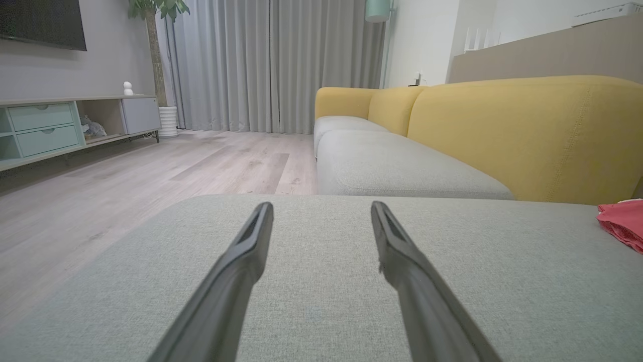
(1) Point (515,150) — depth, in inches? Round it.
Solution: 31 inches
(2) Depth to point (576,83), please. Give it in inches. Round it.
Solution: 25 inches
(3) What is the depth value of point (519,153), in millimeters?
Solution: 757 millimeters
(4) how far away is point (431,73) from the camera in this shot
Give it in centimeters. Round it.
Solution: 198 centimeters
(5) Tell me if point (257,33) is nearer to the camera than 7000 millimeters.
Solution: Yes
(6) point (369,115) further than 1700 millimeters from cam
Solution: Yes
